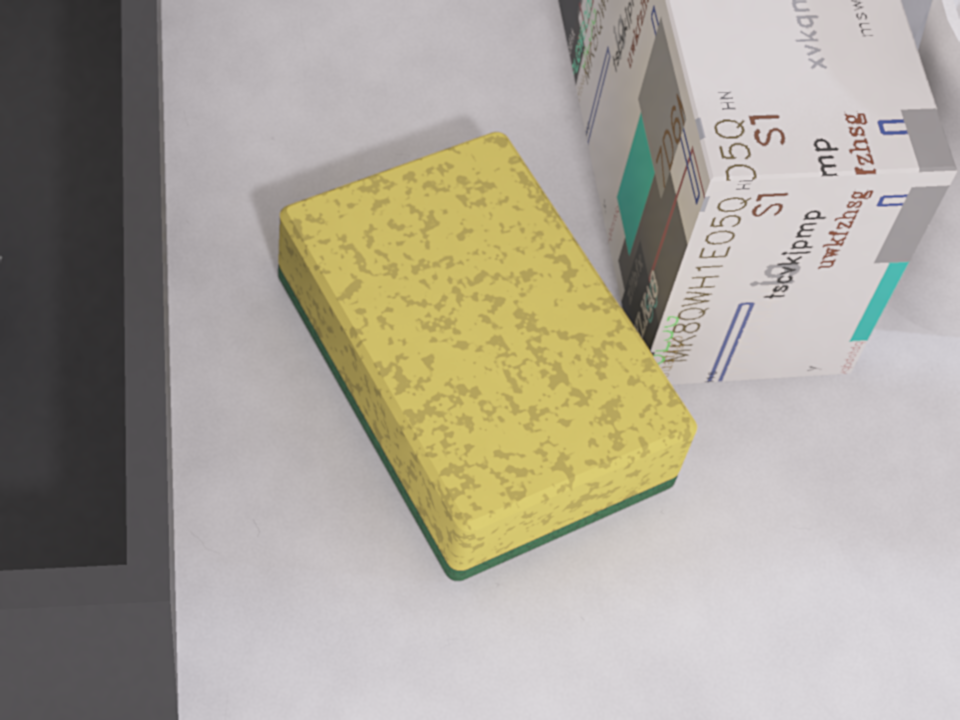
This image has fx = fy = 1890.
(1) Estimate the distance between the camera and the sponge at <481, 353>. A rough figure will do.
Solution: 499 millimeters
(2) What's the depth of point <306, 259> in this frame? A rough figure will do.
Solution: 510 millimeters
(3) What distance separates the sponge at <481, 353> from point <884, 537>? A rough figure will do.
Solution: 124 millimeters
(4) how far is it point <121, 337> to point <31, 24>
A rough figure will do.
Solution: 117 millimeters
